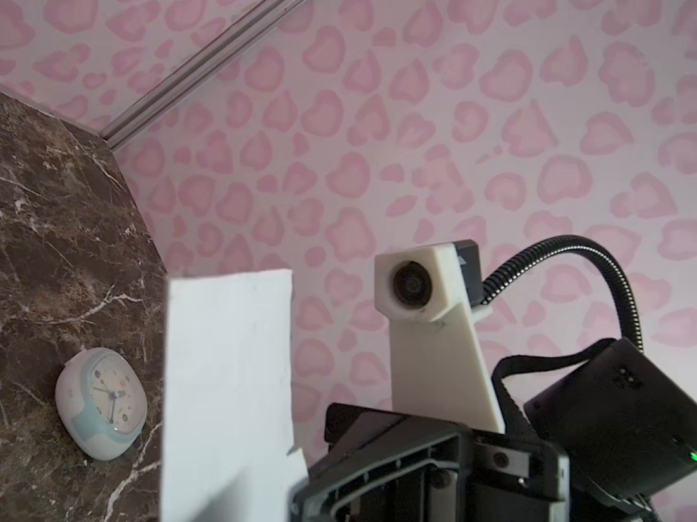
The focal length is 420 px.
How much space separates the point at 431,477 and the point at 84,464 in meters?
0.333

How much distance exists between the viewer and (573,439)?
241 millimetres

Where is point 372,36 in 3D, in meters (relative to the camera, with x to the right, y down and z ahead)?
(0.027, -0.343, 0.764)

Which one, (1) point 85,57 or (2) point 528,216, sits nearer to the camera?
(1) point 85,57

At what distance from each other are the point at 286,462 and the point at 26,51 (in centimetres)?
63.6

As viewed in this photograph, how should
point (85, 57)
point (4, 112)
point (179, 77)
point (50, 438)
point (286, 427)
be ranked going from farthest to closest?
point (179, 77) → point (85, 57) → point (4, 112) → point (50, 438) → point (286, 427)

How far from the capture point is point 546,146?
762 mm

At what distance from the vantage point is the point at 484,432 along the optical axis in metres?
0.195

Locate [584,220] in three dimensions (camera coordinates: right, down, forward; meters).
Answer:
(0.335, -0.051, 0.761)

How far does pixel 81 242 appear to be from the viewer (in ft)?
1.617

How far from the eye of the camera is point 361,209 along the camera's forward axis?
2.505 ft

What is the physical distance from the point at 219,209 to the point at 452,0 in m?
0.484

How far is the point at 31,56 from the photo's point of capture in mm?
507

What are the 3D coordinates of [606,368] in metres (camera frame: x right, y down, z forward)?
(0.121, 0.051, 0.245)

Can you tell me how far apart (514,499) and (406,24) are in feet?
2.396

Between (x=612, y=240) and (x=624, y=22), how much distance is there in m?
0.293

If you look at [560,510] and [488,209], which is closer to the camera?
[560,510]

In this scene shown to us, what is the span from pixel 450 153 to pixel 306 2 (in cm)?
34.0

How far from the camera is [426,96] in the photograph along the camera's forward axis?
2.506 ft

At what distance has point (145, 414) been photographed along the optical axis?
0.405m

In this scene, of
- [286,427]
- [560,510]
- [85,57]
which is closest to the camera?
[286,427]

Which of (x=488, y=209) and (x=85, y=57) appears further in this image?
(x=488, y=209)

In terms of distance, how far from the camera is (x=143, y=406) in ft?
1.355
